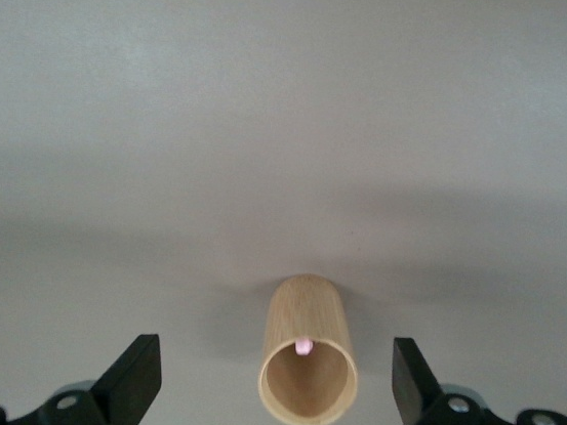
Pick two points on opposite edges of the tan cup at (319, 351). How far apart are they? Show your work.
True span ≈ 7.0 cm
Endpoints: (264, 351), (352, 351)
Span in pixels = 352 − 264 = 88 px
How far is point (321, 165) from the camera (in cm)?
40.2
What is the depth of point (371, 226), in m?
0.415
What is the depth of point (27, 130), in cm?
39.8
